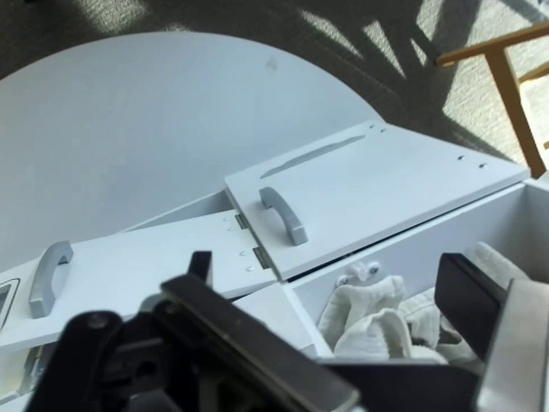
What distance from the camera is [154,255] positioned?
0.432 metres

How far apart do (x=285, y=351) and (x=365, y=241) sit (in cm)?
31.3

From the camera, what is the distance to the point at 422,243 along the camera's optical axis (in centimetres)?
40.7

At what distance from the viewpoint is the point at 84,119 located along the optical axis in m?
0.592

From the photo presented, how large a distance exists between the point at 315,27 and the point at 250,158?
86.7 cm

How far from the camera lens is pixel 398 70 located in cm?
149.9

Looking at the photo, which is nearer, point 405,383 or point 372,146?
point 405,383

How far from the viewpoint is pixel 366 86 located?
1.488 m

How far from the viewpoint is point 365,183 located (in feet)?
1.591

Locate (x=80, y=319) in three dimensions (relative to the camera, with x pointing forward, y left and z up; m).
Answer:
(0.098, 0.047, -0.027)

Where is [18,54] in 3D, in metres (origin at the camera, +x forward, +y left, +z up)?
(1.144, 0.724, 0.428)

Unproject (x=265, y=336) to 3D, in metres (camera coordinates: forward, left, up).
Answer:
(0.091, 0.002, -0.028)

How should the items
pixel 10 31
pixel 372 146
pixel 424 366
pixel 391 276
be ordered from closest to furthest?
1. pixel 424 366
2. pixel 391 276
3. pixel 372 146
4. pixel 10 31

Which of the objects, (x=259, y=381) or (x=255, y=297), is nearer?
(x=259, y=381)

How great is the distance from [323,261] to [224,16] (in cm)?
111.8

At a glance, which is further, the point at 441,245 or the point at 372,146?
the point at 372,146

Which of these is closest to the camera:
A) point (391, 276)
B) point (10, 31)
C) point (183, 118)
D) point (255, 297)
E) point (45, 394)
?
point (45, 394)

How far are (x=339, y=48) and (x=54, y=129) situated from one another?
107.2cm

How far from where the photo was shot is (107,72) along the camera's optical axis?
585 mm

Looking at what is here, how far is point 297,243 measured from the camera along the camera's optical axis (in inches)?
15.62

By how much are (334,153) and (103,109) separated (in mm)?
337

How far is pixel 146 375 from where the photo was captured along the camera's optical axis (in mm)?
106

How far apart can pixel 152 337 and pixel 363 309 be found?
0.306 metres
